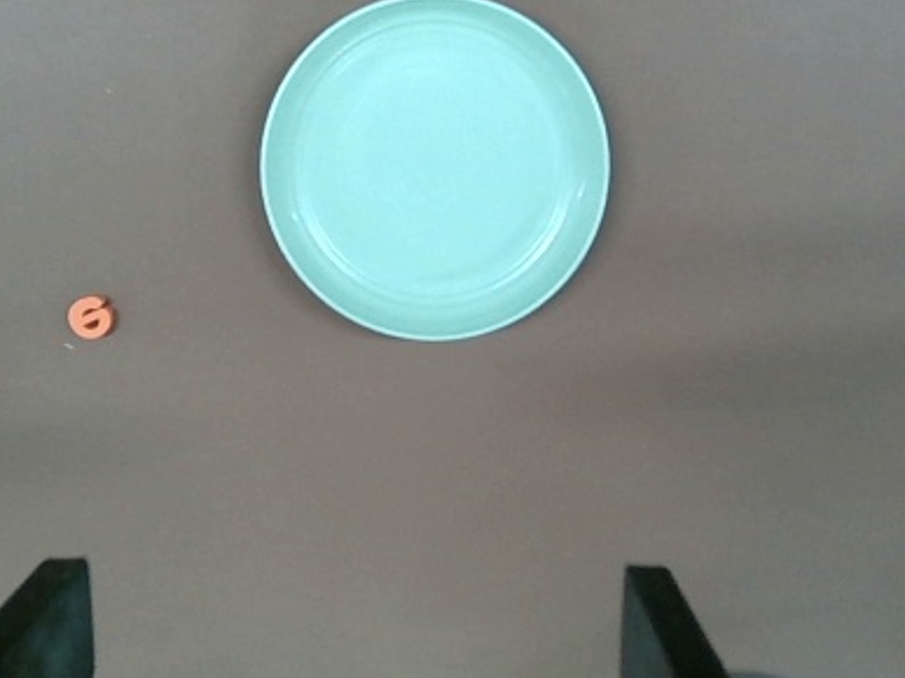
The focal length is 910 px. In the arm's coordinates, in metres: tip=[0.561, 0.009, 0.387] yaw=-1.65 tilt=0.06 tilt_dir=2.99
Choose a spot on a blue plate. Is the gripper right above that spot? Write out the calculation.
Blue plate: at (436, 157)
Spot straight below the gripper: (402, 243)
Offset right in the picture ~ 0.020 m
Offset up in the picture ~ 0.052 m
Picture right, in the arm's axes = (cos(yaw), sin(yaw)) = (cos(-1.65), sin(-1.65)) = (-0.079, -0.997)
Picture up, in the arm's axes = (-sin(yaw), cos(yaw)) = (0.997, -0.079)
Move = offset right * picture right + offset up * picture up = 0.020 * (-0.079, -0.997) + 0.052 * (0.997, -0.079) = (0.050, -0.024) m
New position = tip + move = (0.561, 0.009) + (0.050, -0.024) = (0.611, -0.015) m
Length of the move = sqrt(0.050**2 + (-0.024)**2) = 0.055 m
Lined up (within 0.02 m)? 0.055 >= 0.02, so no
